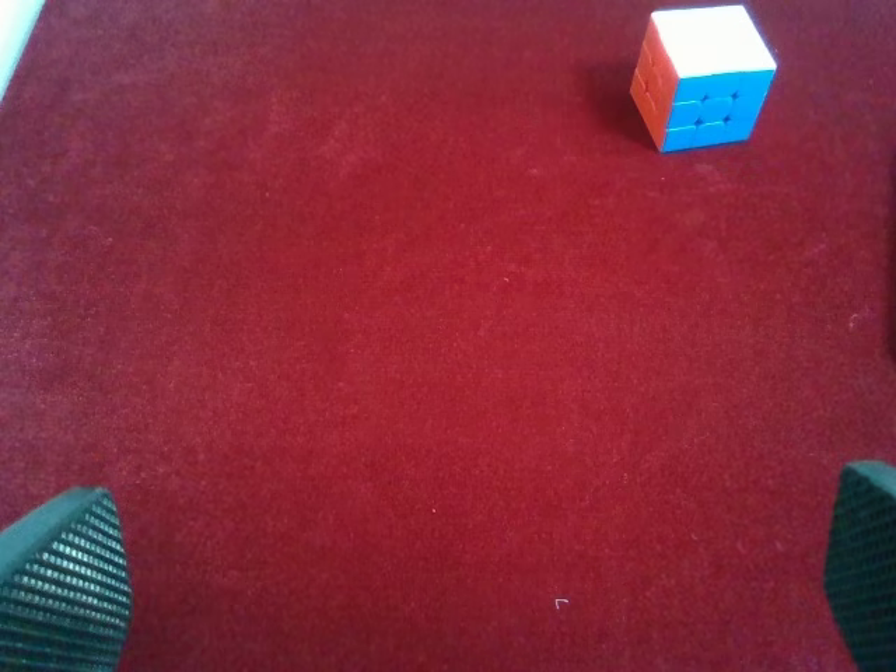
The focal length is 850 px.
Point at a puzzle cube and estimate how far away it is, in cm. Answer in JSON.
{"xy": [704, 73], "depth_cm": 45.7}
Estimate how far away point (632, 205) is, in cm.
48.4
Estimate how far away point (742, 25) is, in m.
0.48
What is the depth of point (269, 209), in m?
0.47
